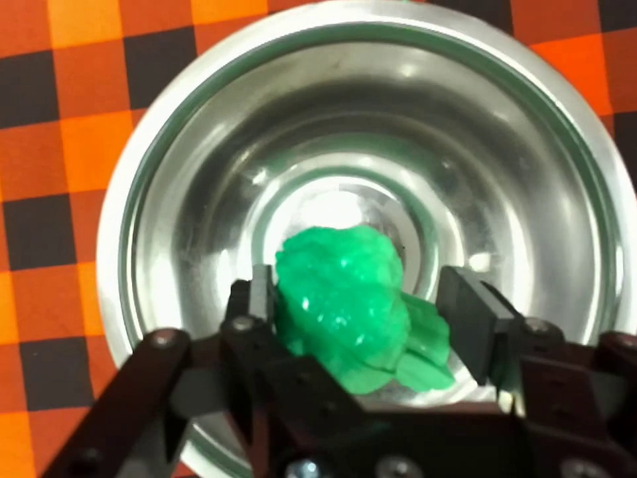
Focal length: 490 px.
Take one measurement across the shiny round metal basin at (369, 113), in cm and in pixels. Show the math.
Actual size ≈ 18.8 cm
Opposite edges: (109, 187), (622, 164)
Size in the image = √((622 − 109)² + (187 − 164)²) = 514 px
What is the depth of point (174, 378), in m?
0.103
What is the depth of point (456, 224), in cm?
24.1
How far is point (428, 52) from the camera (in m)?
0.189
